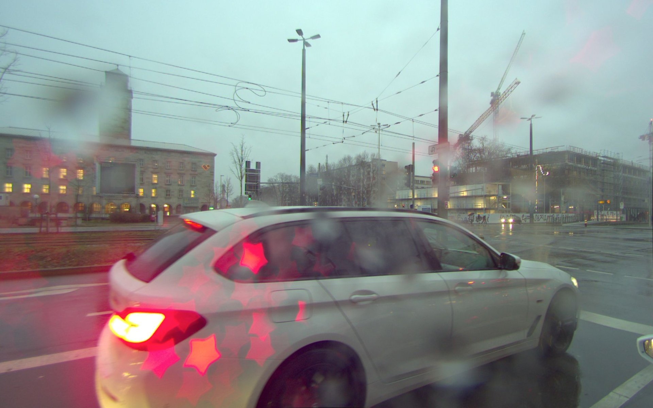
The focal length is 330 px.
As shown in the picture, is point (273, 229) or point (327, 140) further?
point (327, 140)

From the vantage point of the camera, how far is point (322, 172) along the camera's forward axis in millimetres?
23863

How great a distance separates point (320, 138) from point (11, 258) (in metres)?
18.3

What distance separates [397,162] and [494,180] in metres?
70.5

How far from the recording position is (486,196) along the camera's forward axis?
75.5m

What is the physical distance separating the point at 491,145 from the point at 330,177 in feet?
38.7

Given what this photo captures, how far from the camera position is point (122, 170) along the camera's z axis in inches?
1864

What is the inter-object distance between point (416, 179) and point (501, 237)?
12.1 metres

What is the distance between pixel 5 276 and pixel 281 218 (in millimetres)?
7261

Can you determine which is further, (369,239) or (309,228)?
(369,239)

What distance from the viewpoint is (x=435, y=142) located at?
15.2 metres

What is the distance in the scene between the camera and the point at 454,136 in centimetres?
1474

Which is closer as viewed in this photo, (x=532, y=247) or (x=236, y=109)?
(x=236, y=109)

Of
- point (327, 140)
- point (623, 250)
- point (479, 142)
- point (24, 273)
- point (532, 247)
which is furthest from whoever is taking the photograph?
point (327, 140)

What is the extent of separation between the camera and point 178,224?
2.02 metres

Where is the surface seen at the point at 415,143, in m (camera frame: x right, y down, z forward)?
(3.97, -2.80, 15.41)

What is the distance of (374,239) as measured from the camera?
8.88ft

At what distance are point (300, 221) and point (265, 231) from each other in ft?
0.90

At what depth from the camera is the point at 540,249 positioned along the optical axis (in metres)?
3.71

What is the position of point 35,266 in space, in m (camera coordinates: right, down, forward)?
(-6.09, 1.19, 6.94)

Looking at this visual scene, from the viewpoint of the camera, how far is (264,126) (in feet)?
7.65

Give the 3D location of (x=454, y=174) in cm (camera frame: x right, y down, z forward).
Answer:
(560, -135, 1490)

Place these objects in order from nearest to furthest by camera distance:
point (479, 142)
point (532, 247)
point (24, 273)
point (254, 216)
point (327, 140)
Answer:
1. point (254, 216)
2. point (532, 247)
3. point (24, 273)
4. point (479, 142)
5. point (327, 140)
